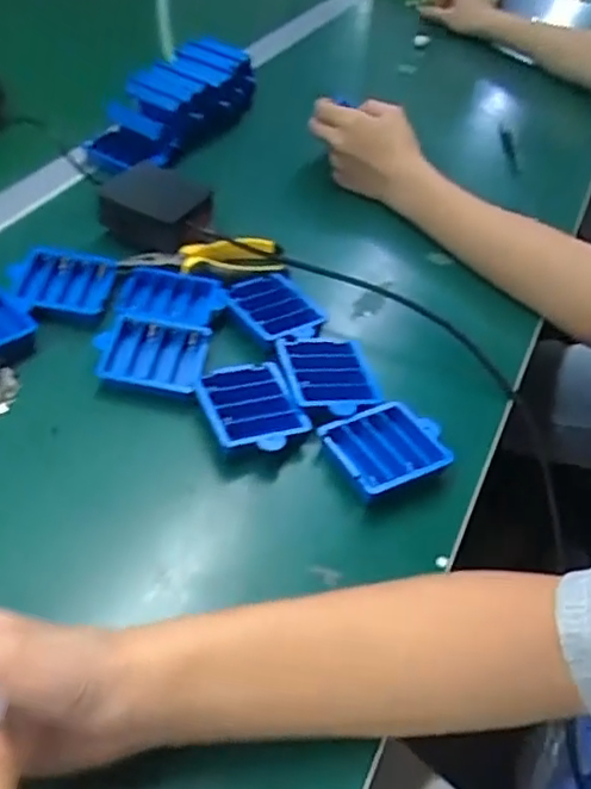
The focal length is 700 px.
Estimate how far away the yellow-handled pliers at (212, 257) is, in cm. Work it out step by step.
Edges: (117, 263), (284, 263)
Real size across the line of sight: about 14.1 cm
Apparent size = 284 - 117 = 167 px
Distance from the camera = focal length * real size / apparent size = 700 * 14.1 / 167 = 59.1 cm
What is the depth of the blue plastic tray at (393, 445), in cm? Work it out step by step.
Edges: (338, 467), (437, 426)
Real size across the line of sight: about 7.2 cm
Apparent size = sqrt((437 - 338)^2 + (467 - 426)^2) = 107 px
Distance from the camera = focal length * real size / apparent size = 700 * 7.2 / 107 = 47.1 cm
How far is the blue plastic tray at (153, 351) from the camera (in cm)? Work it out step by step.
Edges: (96, 341), (206, 361)
Real size across the line of sight: about 8.1 cm
Apparent size = sqrt((206 - 96)^2 + (361 - 341)^2) = 112 px
Distance from the camera = focal length * real size / apparent size = 700 * 8.1 / 112 = 50.6 cm
